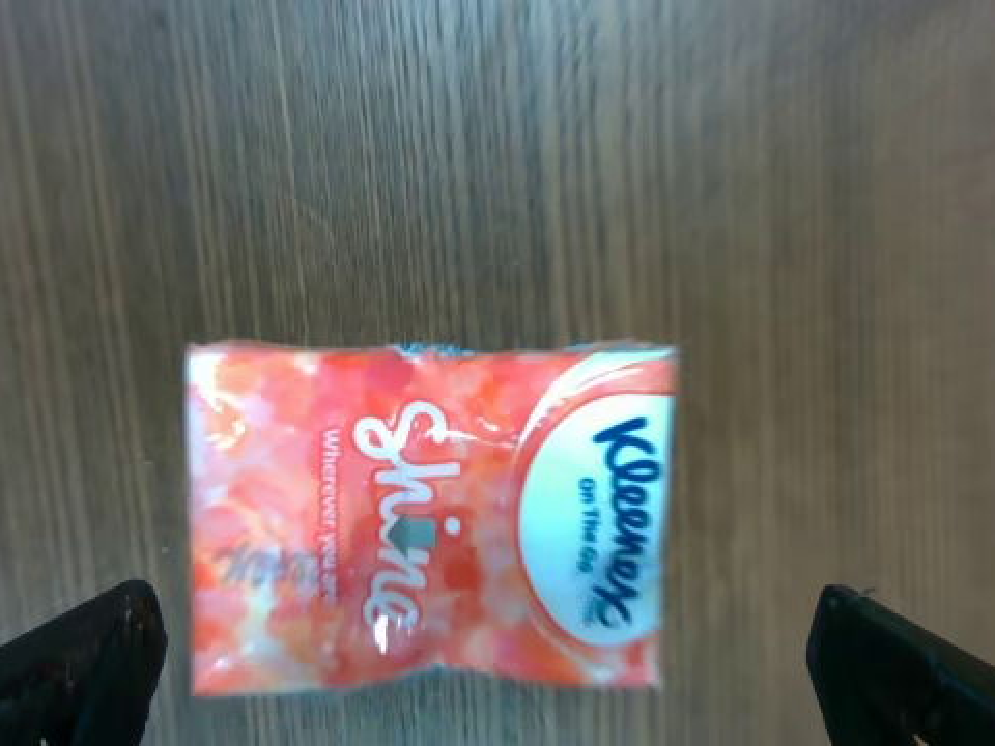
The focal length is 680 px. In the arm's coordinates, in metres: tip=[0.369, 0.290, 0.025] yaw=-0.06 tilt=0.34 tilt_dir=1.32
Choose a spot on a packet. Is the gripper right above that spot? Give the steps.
Packet: at (432, 485)
Going straight down, the gripper lands at: (485, 617)
Error right in the picture ≈ -0.007 m
Error up in the picture ≈ 0.019 m
Picture right, in the arm's axes = (cos(yaw), sin(yaw)) = (cos(-0.06), sin(-0.06)) = (0.998, -0.060)
Picture up, in the arm's axes = (-sin(yaw), cos(yaw)) = (0.060, 0.998)
Move = error right × picture right + error up × picture up = -0.007 × (0.998, -0.060) + 0.019 × (0.060, 0.998) = (-0.006, 0.019) m
Target = tip + move = (0.369, 0.290) + (-0.006, 0.019) = (0.363, 0.309) m
Distance to move = √((-0.006)² + 0.019²) = 0.01992 m
Lined up (within 0.02 m)? 0.01992 < 0.02, so yes
